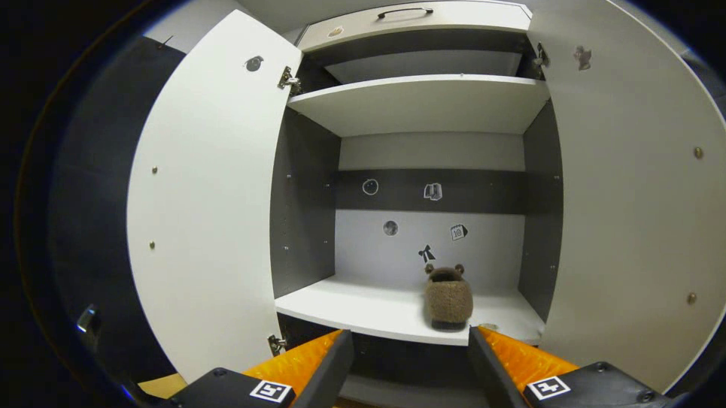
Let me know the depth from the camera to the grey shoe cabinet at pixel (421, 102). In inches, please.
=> 17.2
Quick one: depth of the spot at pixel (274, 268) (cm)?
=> 42.8
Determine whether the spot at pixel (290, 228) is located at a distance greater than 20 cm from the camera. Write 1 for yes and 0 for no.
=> 1
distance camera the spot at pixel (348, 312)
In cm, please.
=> 37.9
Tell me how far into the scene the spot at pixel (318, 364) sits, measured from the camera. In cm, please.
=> 9.5
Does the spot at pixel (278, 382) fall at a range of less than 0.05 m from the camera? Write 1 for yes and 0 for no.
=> 0
